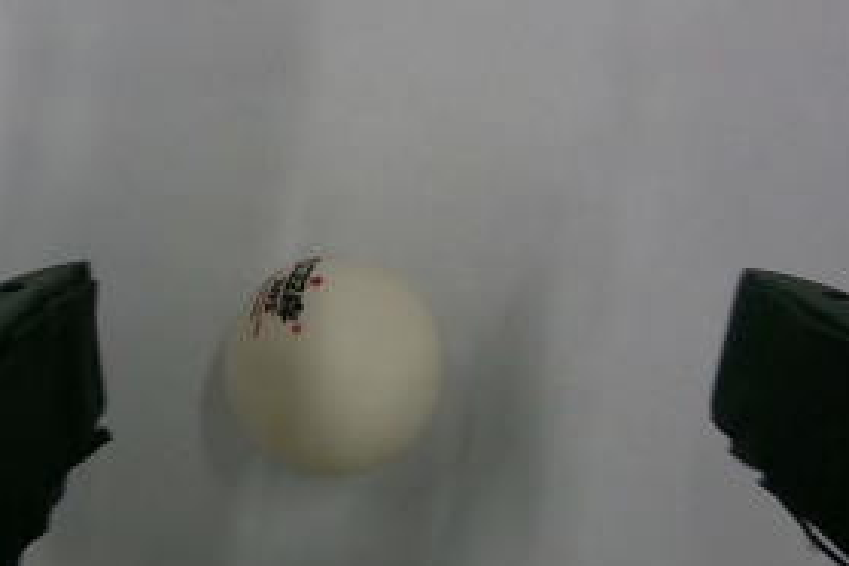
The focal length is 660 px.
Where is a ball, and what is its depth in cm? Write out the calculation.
Position in the image: (336, 360)
Edges: (226, 365), (442, 365)
Apparent size = 442 − 226 = 216 px
Actual size ≈ 3.8 cm
Depth = focal length × actual size ÷ apparent size = 660 × 3.8 ÷ 216 = 11.6 cm
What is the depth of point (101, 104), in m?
0.147
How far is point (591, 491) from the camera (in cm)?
14.1
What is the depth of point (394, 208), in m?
0.144
